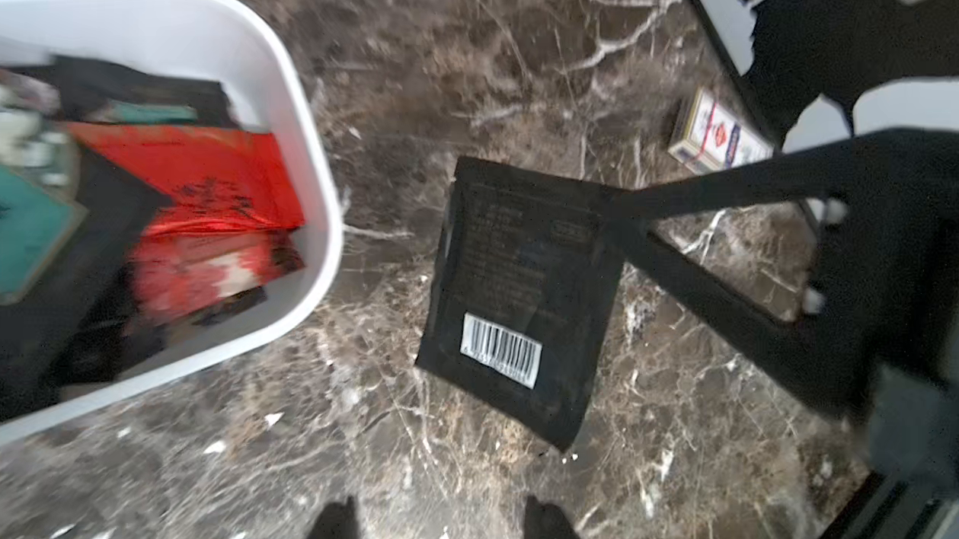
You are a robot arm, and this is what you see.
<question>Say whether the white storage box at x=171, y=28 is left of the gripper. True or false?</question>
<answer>True</answer>
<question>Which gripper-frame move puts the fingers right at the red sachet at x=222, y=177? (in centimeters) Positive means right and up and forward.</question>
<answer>-10.7, 0.2, 16.5</answer>
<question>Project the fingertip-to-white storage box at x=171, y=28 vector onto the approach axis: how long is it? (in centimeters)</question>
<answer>21.2</answer>
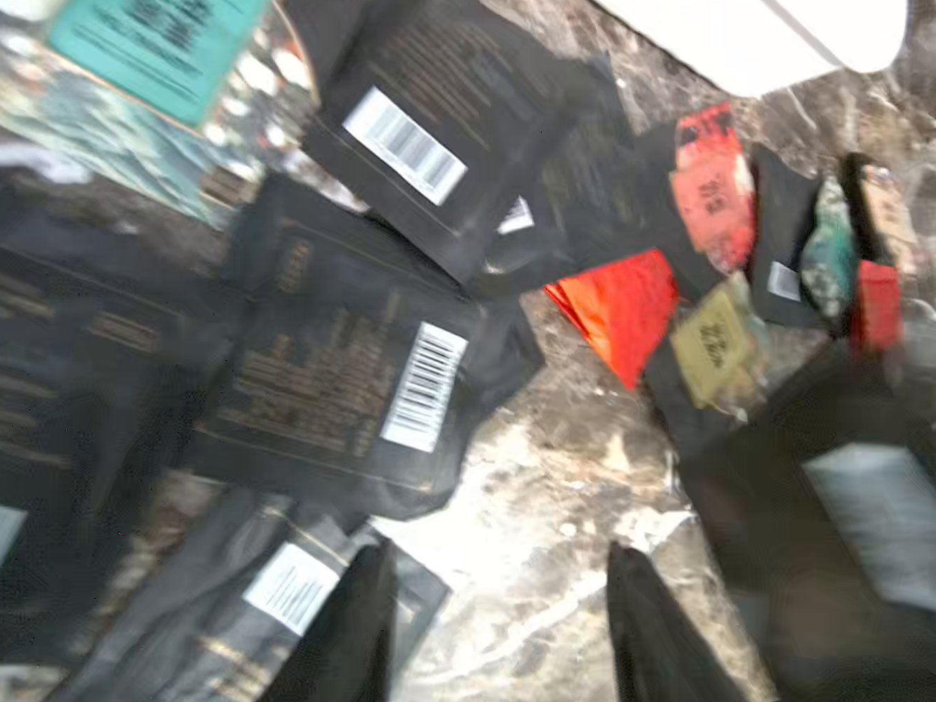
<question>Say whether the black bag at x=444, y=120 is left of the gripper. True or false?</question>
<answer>True</answer>
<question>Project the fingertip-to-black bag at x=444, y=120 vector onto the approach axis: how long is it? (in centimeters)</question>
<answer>10.1</answer>
